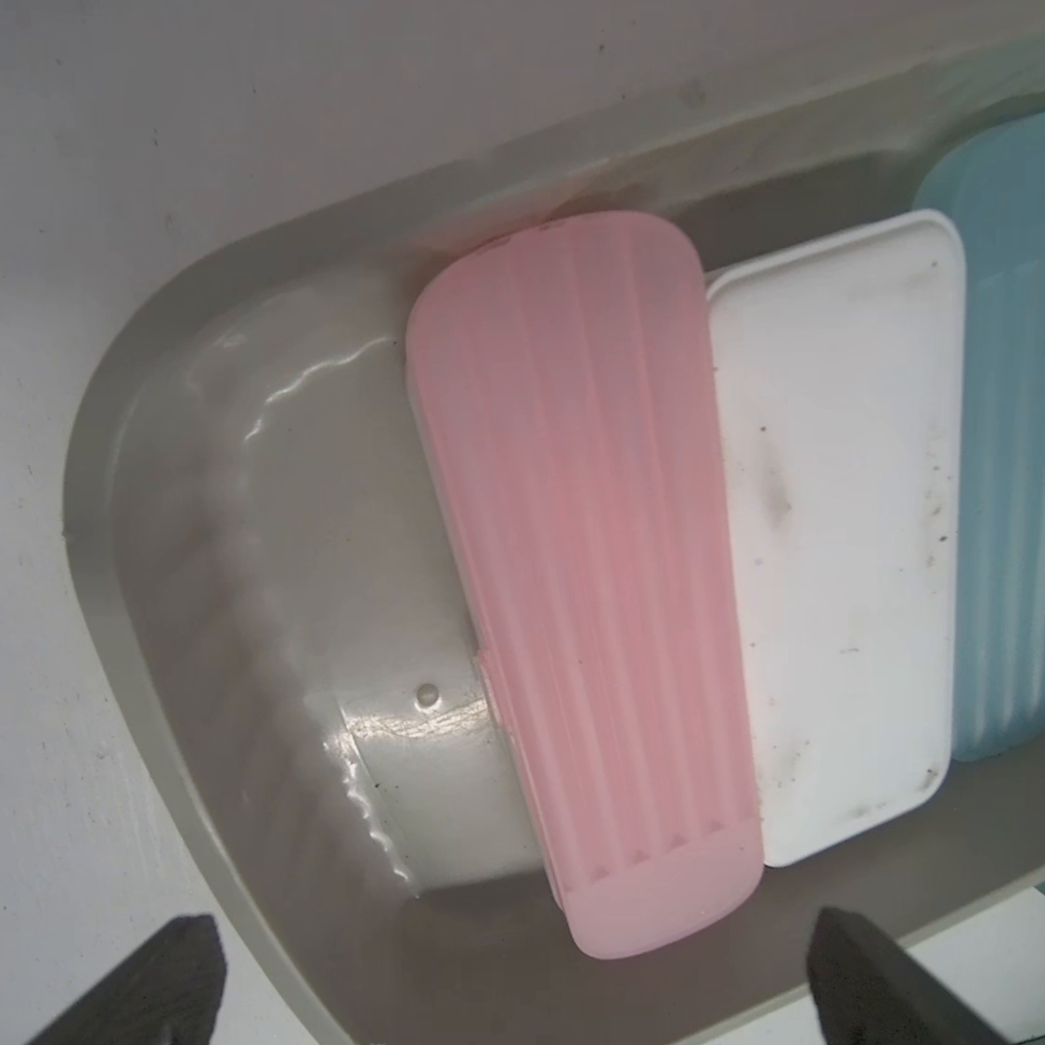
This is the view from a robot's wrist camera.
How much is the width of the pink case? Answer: ~0.081 m
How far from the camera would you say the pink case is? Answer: ~0.158 m
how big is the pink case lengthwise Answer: ~0.228 m
